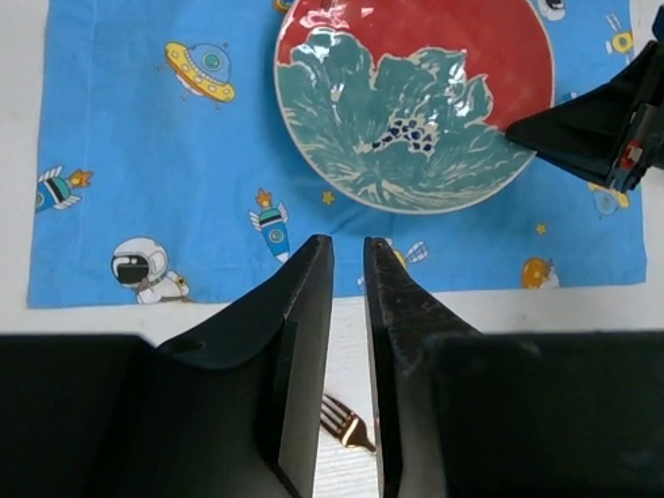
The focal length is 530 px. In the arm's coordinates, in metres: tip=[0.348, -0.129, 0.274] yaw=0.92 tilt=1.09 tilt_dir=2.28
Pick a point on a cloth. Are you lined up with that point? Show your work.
Cloth: at (177, 195)
Where the gripper would land, going straight down: (226, 265)
Offset right in the picture ≈ -0.037 m
Offset up in the picture ≈ 0.051 m
Picture right, in the arm's axes = (cos(yaw), sin(yaw)) = (cos(0.92), sin(0.92)) = (0.606, 0.796)
Picture up, in the arm's axes = (-sin(yaw), cos(yaw)) = (-0.796, 0.606)
Move = offset right * picture right + offset up * picture up = -0.037 * (0.606, 0.796) + 0.051 * (-0.796, 0.606) = (-0.063, 0.001) m
Goal = tip + move = (0.348, -0.129) + (-0.063, 0.001) = (0.285, -0.128) m
Length of the move = sqrt((-0.063)^2 + 0.001^2) = 0.063 m
Lined up (within 0.02 m)? 0.063 >= 0.02, so no
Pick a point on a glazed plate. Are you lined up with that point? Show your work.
Glazed plate: at (410, 53)
Where the gripper would land, going straight down: (226, 265)
Offset right in the picture ≈ 0.133 m
Offset up in the picture ≈ 0.169 m
Picture right, in the arm's axes = (cos(yaw), sin(yaw)) = (cos(0.92), sin(0.92)) = (0.606, 0.796)
Picture up, in the arm's axes = (-sin(yaw), cos(yaw)) = (-0.796, 0.606)
Move = offset right * picture right + offset up * picture up = 0.133 * (0.606, 0.796) + 0.169 * (-0.796, 0.606) = (-0.054, 0.208) m
Goal = tip + move = (0.348, -0.129) + (-0.054, 0.208) = (0.294, 0.079) m
Length of the move = sqrt((-0.054)^2 + 0.208^2) = 0.215 m
Lined up (within 0.02 m)? 0.215 >= 0.02, so no
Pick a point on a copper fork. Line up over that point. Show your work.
Copper fork: at (339, 419)
Where the gripper would land, going straight down: (226, 265)
Offset right in the picture ≈ 0.090 m
Offset up in the picture ≈ -0.117 m
Picture right, in the arm's axes = (cos(yaw), sin(yaw)) = (cos(0.92), sin(0.92)) = (0.606, 0.796)
Picture up, in the arm's axes = (-sin(yaw), cos(yaw)) = (-0.796, 0.606)
Move = offset right * picture right + offset up * picture up = 0.090 * (0.606, 0.796) + (-0.117) * (-0.796, 0.606) = (0.148, 0.001) m
Goal = tip + move = (0.348, -0.129) + (0.148, 0.001) = (0.496, -0.128) m
Length of the move = sqrt(0.148^2 + 0.001^2) = 0.148 m
Lined up already (within 0.02 m)? 0.148 >= 0.02, so no
